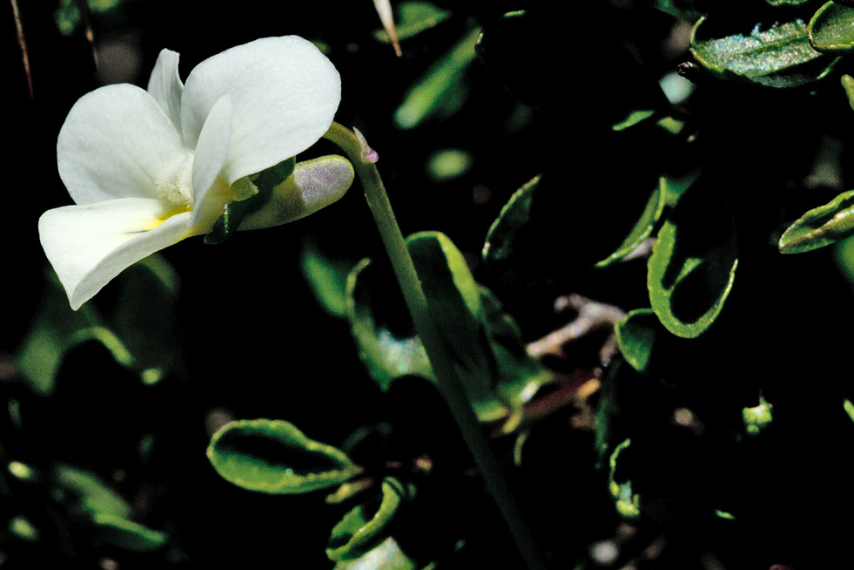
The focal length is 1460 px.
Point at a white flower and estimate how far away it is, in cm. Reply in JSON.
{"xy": [189, 156], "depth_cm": 10.9}
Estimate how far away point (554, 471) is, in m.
0.129
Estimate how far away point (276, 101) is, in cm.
10.0
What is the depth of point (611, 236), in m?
0.115
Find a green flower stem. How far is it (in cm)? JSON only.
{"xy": [442, 354], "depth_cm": 11.4}
